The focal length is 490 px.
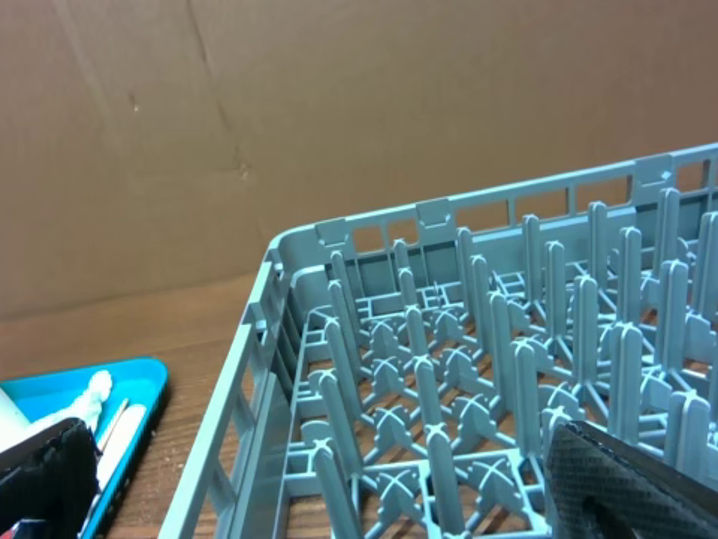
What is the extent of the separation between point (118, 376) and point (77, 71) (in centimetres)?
35.0

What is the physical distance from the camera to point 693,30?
523 millimetres

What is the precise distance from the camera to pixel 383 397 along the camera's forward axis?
366 mm

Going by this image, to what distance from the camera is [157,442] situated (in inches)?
14.88

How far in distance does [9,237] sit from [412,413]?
599 millimetres

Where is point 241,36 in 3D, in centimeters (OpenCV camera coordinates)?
(-12.7, -25.2, 51.5)

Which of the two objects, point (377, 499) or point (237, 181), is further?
point (237, 181)

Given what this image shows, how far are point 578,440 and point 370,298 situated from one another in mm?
387

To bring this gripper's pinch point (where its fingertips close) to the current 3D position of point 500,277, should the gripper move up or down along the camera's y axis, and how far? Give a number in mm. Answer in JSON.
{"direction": "up", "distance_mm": 27}

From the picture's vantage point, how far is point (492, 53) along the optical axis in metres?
0.528

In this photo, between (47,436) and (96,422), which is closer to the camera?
(47,436)

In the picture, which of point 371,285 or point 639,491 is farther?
point 371,285

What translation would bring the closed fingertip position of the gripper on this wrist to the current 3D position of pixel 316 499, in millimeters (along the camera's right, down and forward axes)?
(-20, 110, 209)

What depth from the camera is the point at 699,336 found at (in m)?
0.337

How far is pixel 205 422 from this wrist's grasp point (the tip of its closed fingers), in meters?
0.164

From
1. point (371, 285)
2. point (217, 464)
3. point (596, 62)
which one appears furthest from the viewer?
point (596, 62)

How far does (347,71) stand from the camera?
53.4 centimetres

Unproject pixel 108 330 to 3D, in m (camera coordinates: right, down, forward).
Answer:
(-0.310, 0.075, 0.578)

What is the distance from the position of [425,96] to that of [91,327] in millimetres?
496

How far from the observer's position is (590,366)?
13.30 inches

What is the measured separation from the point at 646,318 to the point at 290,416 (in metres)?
0.289

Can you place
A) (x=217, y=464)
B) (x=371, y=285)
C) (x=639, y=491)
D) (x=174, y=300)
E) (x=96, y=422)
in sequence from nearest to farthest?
1. (x=639, y=491)
2. (x=217, y=464)
3. (x=96, y=422)
4. (x=371, y=285)
5. (x=174, y=300)

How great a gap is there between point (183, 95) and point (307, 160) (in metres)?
0.161

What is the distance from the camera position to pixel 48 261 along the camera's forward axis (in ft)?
2.089

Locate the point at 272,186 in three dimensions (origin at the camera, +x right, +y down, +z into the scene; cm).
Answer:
(-10.7, -10.2, 59.2)

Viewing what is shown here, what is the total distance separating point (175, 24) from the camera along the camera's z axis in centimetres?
50.8

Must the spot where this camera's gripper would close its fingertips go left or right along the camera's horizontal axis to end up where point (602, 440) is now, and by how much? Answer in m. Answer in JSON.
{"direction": "right", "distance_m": 0.048}
